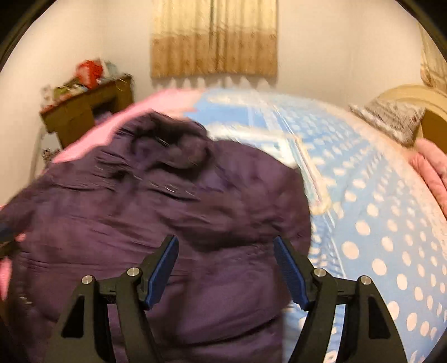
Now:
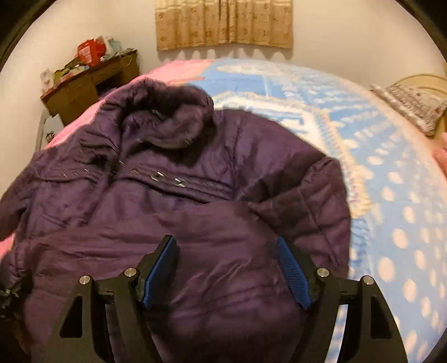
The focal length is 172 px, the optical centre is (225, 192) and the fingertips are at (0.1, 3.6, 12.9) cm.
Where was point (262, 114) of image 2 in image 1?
[245, 142]
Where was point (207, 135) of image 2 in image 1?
[205, 159]
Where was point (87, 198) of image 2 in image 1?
[109, 203]
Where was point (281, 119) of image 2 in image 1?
[261, 145]
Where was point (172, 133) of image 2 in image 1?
[180, 157]
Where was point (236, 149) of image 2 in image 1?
[227, 168]
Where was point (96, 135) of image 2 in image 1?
[112, 154]
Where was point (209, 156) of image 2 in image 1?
[208, 174]
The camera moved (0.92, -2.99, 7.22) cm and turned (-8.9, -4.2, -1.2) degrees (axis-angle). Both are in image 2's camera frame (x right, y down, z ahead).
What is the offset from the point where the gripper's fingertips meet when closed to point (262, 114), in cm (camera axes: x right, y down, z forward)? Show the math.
Same point in image 1: (245, 142)
Lens distortion: small
With the camera's turn undone = (245, 142) rotated by (8.9, 4.2, 1.2) degrees = (261, 111)
Disparity in y = 111 - 114 = -3 px, too small to triangulate
Depth ~ 29.0 cm
Right of the camera ~ 6.8 cm
Down from the camera ~ -14.4 cm
Offset = (right, down, depth) - fingertips = (6.8, -14.4, 29.0) - (0.1, 3.6, 12.9) = (6.7, -18.0, 16.1) cm
Is that point where the fingertips would close? no
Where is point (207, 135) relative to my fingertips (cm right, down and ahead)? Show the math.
Same point in image 1: (205, 159)
Lens distortion: small
With the camera's turn undone = (205, 159) rotated by (8.9, 4.2, 1.2) degrees = (218, 130)
Disparity in x = 218 - 207 = 11 px
Pixels from centre = 218 - 225 = -7 px
Depth = (focal length * move right - pixels from centre * move ahead) / disparity = (172 * 0.92 - (-7) * 7.22) / 11 = (158.24 - (-50.54)) / 11 = 208.78 / 11 = 19.0 cm
Right of the camera ~ -2.1 cm
Down from the camera ~ -6.5 cm
Offset = (right, down, depth) - fingertips = (-2.1, -6.5, 19.0) - (0.1, 3.6, 12.9) = (-2.2, -10.1, 6.1) cm
Is that point where the fingertips would close? no
